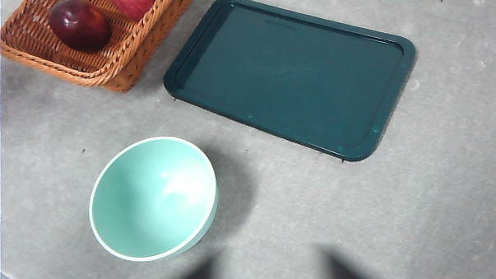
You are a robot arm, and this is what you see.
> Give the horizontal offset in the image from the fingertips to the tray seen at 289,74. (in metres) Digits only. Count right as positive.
0.023
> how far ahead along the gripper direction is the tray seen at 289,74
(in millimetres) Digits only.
341
